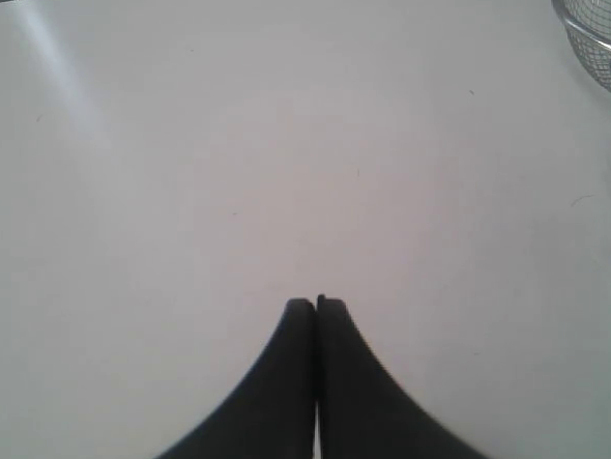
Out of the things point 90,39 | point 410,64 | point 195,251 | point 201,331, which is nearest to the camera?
point 201,331

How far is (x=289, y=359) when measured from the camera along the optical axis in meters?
0.090

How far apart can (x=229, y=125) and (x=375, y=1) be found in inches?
9.44

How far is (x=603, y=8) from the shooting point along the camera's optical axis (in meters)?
0.390

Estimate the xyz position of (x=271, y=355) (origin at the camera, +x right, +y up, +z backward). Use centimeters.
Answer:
(-0.6, -2.2, -9.2)

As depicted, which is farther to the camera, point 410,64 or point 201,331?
point 410,64

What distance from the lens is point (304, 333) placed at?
0.099 meters

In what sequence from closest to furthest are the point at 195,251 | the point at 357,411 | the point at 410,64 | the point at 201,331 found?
the point at 357,411, the point at 201,331, the point at 195,251, the point at 410,64

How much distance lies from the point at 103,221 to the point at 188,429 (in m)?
0.163

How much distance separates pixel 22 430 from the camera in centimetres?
24.9

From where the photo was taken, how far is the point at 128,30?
545mm

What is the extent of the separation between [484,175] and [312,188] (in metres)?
0.112

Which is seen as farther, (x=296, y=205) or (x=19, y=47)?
(x=19, y=47)

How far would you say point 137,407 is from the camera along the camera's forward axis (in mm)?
250

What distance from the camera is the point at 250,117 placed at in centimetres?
40.7

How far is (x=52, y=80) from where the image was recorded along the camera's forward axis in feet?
1.600

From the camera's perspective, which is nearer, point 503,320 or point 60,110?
point 503,320

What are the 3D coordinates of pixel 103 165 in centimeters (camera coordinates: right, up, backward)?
(-15.3, 4.9, -38.7)

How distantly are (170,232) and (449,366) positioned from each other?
0.186 m

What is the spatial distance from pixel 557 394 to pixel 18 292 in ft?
0.961

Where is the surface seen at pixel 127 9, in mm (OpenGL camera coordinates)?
(-206, 254, -583)

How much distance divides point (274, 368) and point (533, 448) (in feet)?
0.574

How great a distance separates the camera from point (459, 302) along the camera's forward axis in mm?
267
